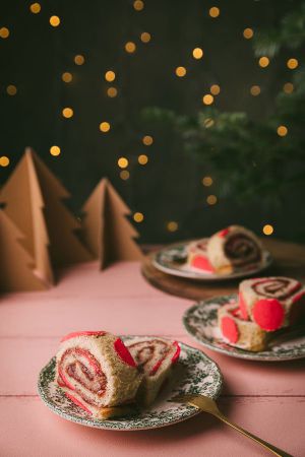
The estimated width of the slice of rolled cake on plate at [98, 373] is 7 cm.
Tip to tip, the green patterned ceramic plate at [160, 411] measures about 16 cm.
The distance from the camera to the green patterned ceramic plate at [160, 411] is 85 cm.
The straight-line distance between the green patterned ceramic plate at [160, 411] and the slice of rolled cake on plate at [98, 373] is 7 cm.
